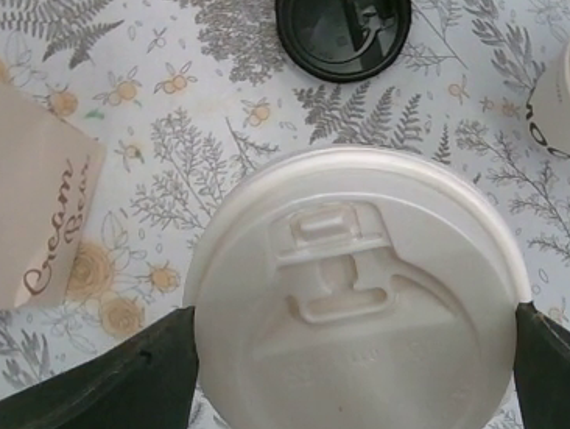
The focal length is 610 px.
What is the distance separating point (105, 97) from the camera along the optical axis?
0.446 metres

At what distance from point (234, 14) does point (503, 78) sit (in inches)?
7.85

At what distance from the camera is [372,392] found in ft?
0.479

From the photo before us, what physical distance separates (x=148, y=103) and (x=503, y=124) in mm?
253

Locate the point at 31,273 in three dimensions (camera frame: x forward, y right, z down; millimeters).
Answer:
(369, -144, 34)

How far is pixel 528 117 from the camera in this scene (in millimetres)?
412

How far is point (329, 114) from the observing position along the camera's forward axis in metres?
0.439

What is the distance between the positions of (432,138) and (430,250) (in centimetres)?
31.6

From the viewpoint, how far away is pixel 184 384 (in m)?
0.135

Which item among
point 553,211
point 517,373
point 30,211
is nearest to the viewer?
point 517,373

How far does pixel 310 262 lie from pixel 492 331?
46 mm

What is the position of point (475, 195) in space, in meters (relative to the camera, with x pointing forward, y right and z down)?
(0.138, 0.044, -0.004)

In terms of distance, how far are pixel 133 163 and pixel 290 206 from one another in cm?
32.6

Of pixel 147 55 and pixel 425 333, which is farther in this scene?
pixel 147 55

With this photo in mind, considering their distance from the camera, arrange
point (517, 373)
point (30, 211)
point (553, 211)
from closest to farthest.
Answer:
point (517, 373) < point (30, 211) < point (553, 211)

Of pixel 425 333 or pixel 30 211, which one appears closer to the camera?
pixel 425 333

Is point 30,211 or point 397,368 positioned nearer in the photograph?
point 397,368

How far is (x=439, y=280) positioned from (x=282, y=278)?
0.117 ft

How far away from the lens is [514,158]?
1.410 feet

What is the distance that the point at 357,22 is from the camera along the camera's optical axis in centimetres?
42.6

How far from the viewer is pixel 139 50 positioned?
0.449 m

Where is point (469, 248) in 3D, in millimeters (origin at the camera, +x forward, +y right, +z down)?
(132, 41, 8)

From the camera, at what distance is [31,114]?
0.334 metres
